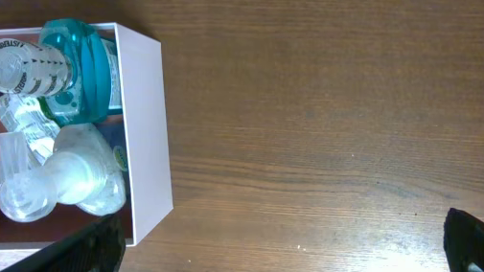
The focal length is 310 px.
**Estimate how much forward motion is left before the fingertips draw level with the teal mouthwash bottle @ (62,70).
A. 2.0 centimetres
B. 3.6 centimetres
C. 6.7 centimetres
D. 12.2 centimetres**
D.

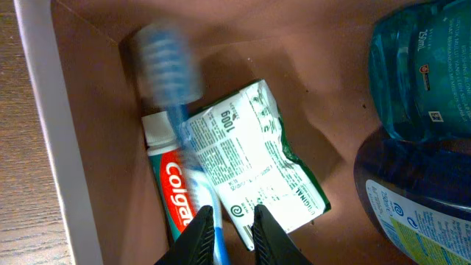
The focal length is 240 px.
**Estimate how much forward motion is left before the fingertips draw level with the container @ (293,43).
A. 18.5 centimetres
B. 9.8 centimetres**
B.

